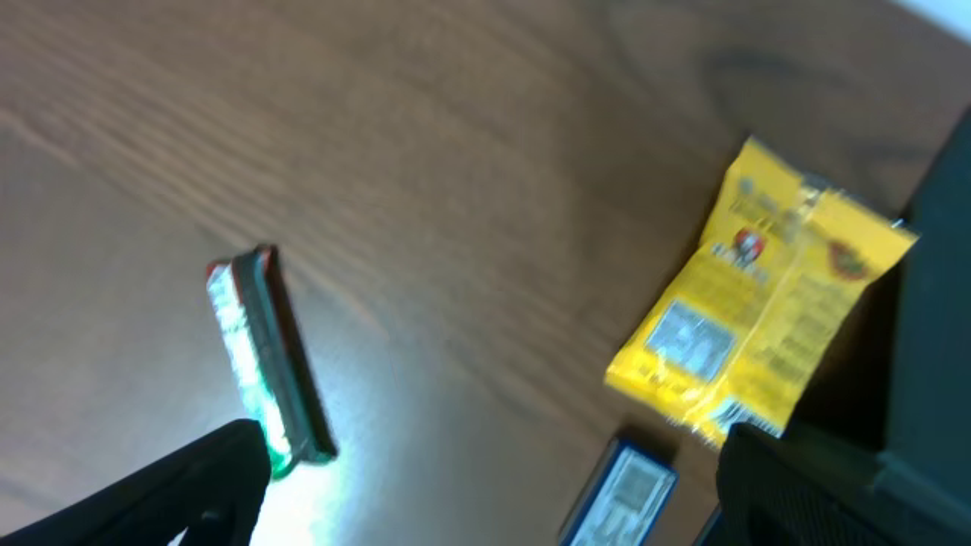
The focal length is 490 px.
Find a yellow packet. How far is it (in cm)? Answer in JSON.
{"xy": [716, 361], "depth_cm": 28.2}
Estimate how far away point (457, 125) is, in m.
0.311
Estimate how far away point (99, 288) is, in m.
0.303
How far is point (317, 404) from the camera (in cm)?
30.3
